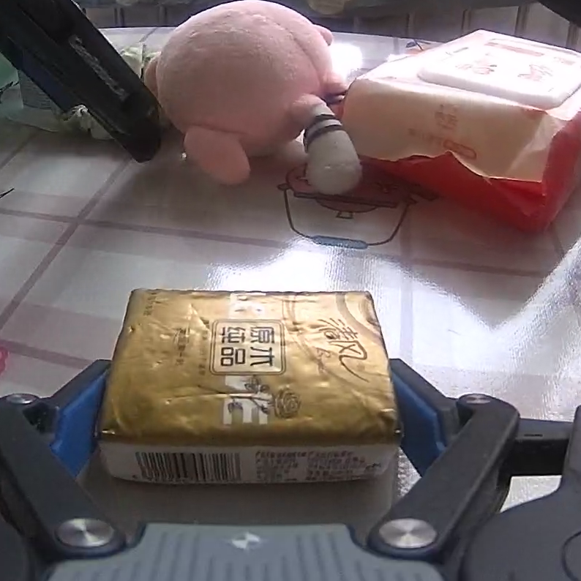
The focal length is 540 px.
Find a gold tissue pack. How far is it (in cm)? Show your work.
Location: (224, 385)
Opposite edges: (107, 385), (392, 389)
Size in pixels = sqrt((392 - 107)**2 + (389 - 385)**2) = 285 px
Actual size ~ 6.5 cm
Distance = focal length * actual size / size in pixels = 540 * 6.5 / 285 = 12.3 cm
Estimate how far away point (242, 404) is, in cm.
11.7
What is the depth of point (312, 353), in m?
0.13
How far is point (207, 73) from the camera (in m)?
0.27
